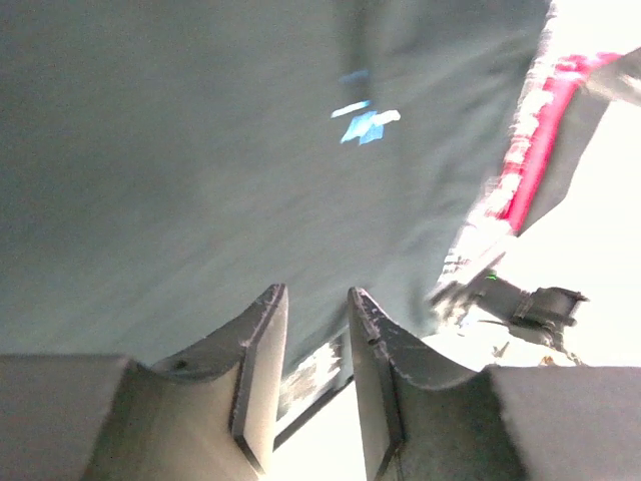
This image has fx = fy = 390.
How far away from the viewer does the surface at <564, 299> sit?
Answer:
21.4 inches.
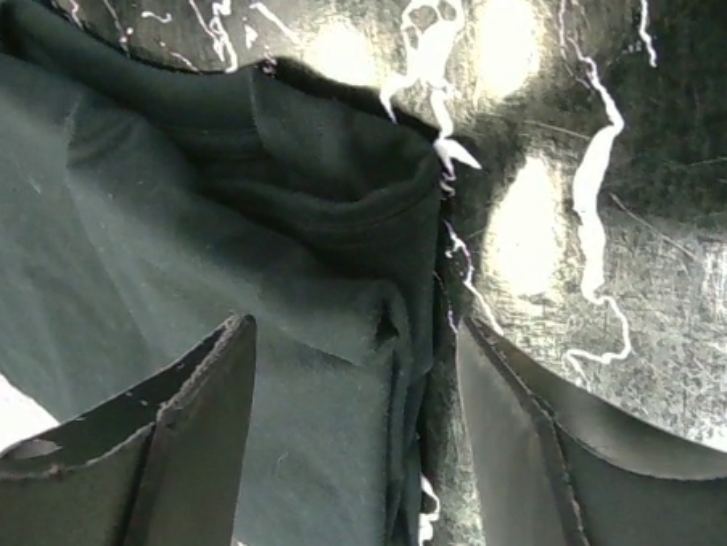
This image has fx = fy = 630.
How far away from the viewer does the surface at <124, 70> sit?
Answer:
8.6 inches.
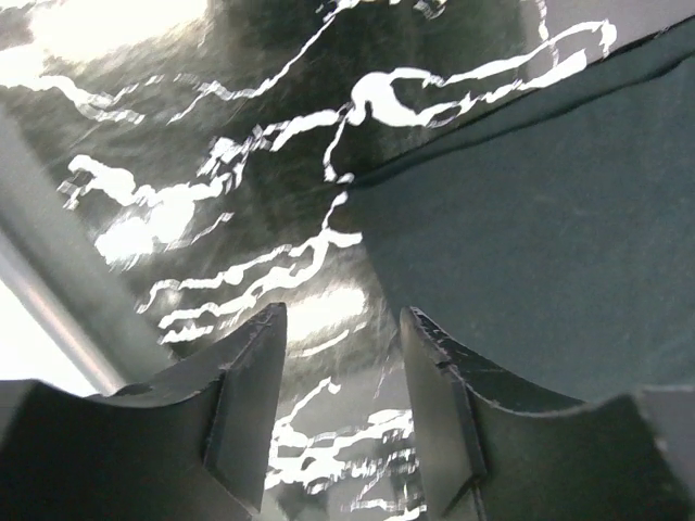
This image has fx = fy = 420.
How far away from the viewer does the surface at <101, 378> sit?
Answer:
7.9 inches.
